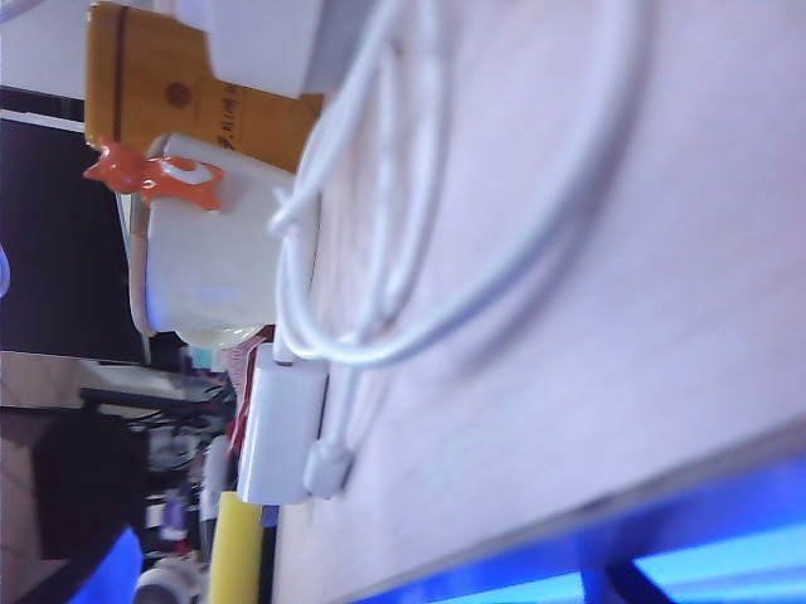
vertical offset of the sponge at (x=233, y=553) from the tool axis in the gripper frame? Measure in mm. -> 191 mm down
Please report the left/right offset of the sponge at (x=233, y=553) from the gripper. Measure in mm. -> 87 mm left
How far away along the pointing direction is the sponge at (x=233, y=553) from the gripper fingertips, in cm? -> 12.5 cm
